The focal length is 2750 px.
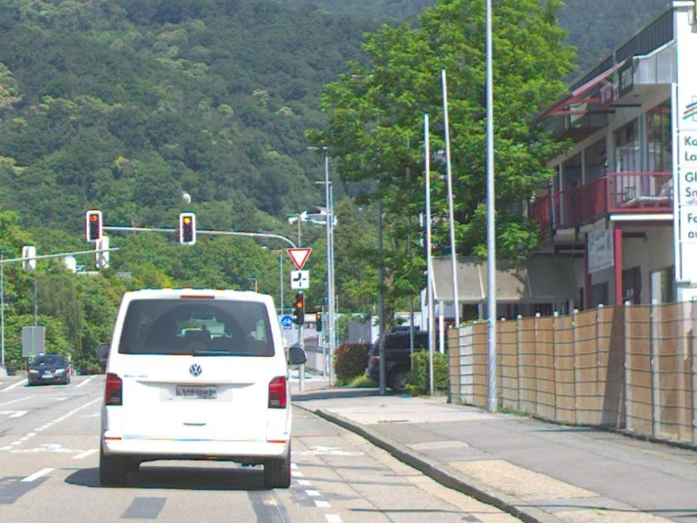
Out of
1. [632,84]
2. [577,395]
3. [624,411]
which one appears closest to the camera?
[624,411]

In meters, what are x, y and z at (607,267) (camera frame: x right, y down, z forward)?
(7.51, 0.18, 79.97)

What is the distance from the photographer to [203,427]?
85.6 feet

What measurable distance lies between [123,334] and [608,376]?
14.5 meters

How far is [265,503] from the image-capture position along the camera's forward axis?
89.8ft

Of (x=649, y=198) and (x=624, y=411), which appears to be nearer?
(x=624, y=411)

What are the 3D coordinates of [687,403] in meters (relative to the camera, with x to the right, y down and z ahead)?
(4.09, 1.69, 33.14)

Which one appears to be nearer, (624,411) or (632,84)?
(624,411)

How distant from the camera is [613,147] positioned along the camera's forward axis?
78480 mm

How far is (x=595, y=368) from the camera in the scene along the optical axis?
1619 inches

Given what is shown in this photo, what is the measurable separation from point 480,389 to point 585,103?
16.4 meters

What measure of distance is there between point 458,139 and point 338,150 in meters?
3.63

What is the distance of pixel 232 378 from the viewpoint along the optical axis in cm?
2616

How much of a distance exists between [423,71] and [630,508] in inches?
1923

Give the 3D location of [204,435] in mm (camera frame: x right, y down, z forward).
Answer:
(-1370, 1653, 26108)

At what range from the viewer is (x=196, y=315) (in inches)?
1034

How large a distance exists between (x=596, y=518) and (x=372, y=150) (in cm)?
5117

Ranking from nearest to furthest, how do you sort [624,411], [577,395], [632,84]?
[624,411] < [577,395] < [632,84]

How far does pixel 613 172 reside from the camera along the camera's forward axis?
79.9 meters

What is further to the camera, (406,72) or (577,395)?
(406,72)

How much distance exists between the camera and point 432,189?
247ft

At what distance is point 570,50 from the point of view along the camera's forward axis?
74.1 metres

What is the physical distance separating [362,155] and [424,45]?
341cm
